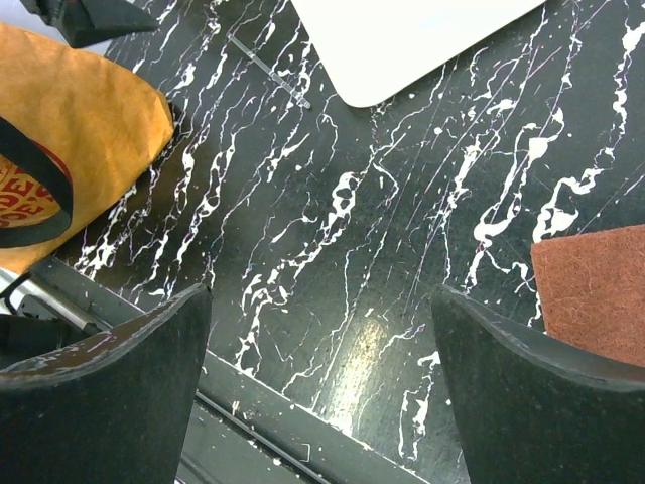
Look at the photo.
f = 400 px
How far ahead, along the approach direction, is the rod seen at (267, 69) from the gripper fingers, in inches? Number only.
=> 14.8
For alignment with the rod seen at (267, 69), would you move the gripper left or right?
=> left
